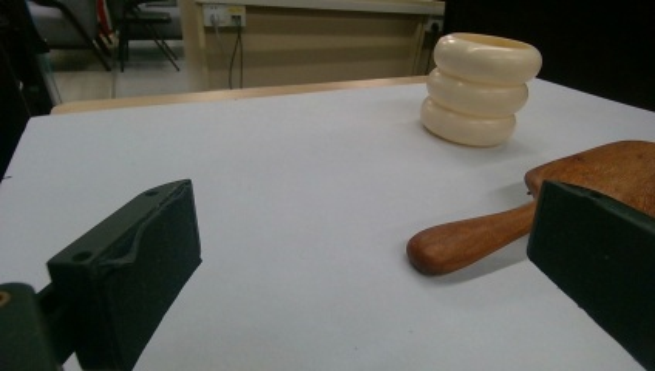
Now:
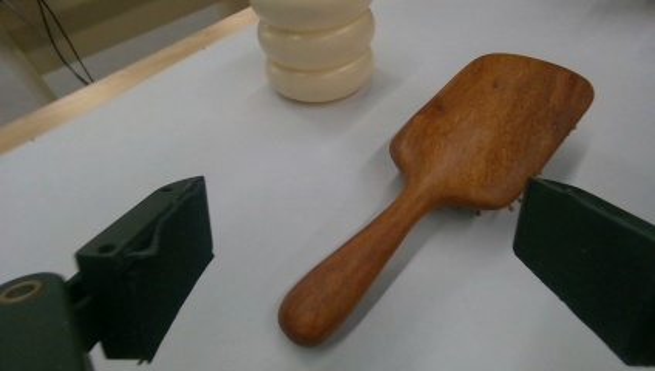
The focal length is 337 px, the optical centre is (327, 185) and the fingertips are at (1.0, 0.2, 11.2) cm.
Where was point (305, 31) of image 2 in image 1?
[470, 81]
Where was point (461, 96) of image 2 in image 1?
[603, 156]
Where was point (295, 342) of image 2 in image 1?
[417, 269]
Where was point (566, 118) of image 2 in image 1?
out of view
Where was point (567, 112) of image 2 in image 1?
out of view
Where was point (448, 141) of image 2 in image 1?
[586, 178]
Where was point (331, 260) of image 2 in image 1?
[463, 221]
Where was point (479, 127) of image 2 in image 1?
[619, 177]
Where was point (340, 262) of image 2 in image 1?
[471, 224]
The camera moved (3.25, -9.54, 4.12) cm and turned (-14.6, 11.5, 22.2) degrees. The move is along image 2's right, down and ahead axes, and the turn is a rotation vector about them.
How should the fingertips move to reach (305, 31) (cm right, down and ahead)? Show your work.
In image 1: (470, 81)
Lens distortion: small
With the camera's turn undone = (470, 81) rotated by (14.6, -11.5, -22.2) degrees = (341, -53)
Disparity in y = -53 - 31 = -84 px
Pixels from centre = -53 - 185 = -238 px
Depth = (focal length * move down - pixels from centre * move ahead) / disparity = (337 * (-9.54) - (-238) * 4.12) / (-84) = (-3214.98 - (-980.56)) / (-84) = -2234.42 / (-84) = 26.6 cm
Right of the camera = (x - centre x) * depth / focal length = (305 - 327) * 26.6 / 337 = -1.7 cm
Down from the camera = (y - centre y) * depth / focal length = (31 - 185) * 26.6 / 337 = -12.2 cm
From the fingertips = (right, down, depth) - fingertips = (-1.7, -12.2, 26.6) - (1.0, 0.2, 11.2) = (-2.7, -12.4, 15.4) cm
Is that point where the fingertips would close? no
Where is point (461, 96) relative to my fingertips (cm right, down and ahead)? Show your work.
In image 1: (603, 156)
Lens distortion: small
With the camera's turn undone = (603, 156) rotated by (14.6, -11.5, -22.2) degrees = (480, -11)
Disparity in y = -11 - 96 = -107 px
Pixels from centre = -11 - 185 = -196 px
Depth = (focal length * move down - pixels from centre * move ahead) / disparity = (337 * (-9.54) - (-196) * 4.12) / (-107) = (-3214.98 - (-807.52)) / (-107) = -2407.46 / (-107) = 22.5 cm
Right of the camera = (x - centre x) * depth / focal length = (461 - 327) * 22.5 / 337 = 8.9 cm
Down from the camera = (y - centre y) * depth / focal length = (96 - 185) * 22.5 / 337 = -5.9 cm
From the fingertips = (right, down, depth) - fingertips = (8.9, -5.9, 22.5) - (1.0, 0.2, 11.2) = (7.9, -6.1, 11.3) cm
Is that point where the fingertips would close? no
